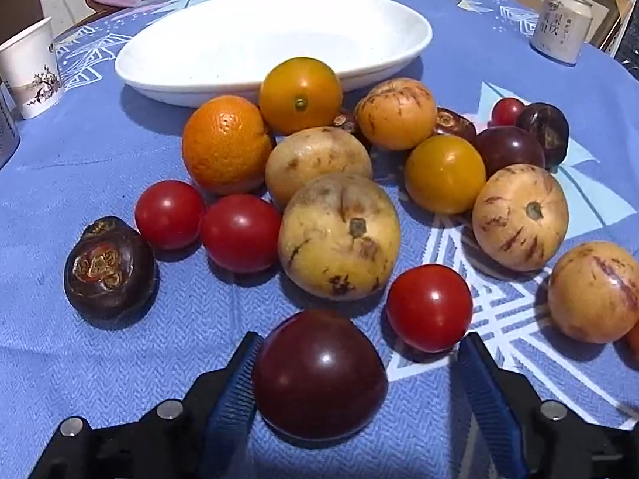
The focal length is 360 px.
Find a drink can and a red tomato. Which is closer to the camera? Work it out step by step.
Drink can: pixel (561, 26), depth ~ 31.2 cm
Red tomato: pixel (429, 306), depth ~ 11.5 cm
Depths: 11.5 < 31.2
Answer: red tomato
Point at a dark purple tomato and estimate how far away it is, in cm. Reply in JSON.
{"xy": [318, 374], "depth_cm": 8.6}
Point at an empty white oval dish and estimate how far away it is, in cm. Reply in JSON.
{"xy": [275, 40], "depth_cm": 27.5}
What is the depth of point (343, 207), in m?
0.12
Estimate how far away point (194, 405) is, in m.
0.08
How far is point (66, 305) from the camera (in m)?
0.12
